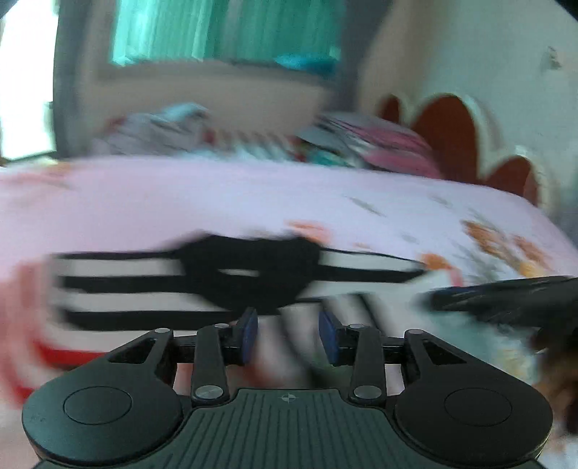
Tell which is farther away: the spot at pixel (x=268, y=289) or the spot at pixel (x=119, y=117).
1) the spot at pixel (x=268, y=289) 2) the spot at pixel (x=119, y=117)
2)

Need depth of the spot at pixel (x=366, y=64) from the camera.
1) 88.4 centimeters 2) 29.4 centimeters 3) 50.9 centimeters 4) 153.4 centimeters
4)

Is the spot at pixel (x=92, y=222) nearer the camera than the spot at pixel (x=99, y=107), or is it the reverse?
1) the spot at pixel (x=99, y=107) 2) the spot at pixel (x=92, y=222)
2)

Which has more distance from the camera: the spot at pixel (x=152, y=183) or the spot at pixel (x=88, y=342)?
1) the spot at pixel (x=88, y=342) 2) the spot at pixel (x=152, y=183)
2)

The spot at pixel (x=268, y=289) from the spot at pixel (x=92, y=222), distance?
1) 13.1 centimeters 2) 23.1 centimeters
2)

